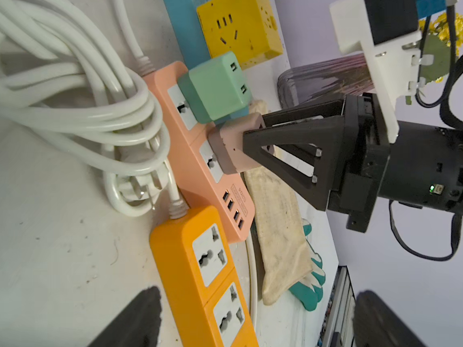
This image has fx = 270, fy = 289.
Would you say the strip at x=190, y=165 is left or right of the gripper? left
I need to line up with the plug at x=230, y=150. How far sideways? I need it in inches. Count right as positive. -1.1
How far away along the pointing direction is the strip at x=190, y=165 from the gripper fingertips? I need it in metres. 0.132
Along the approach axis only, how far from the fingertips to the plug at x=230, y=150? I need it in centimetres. 15.1
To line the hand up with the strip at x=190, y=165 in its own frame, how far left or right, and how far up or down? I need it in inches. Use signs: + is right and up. -2.3, -0.9
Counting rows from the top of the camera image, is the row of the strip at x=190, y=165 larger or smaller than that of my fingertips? smaller
